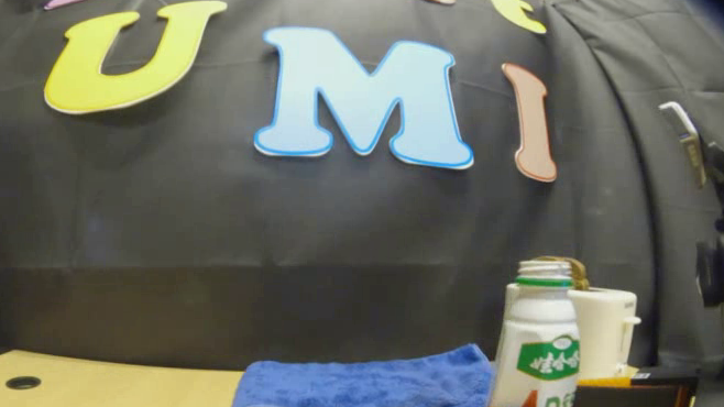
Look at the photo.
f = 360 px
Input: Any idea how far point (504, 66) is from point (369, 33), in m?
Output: Estimated: 0.352m.
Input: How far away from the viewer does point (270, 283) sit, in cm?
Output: Maybe 55.9cm.
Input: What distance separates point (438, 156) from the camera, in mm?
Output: It's 681mm away.
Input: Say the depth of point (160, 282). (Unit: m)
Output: Estimated at 0.514m.
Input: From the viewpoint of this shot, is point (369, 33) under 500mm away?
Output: no
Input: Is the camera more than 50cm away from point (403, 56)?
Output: yes
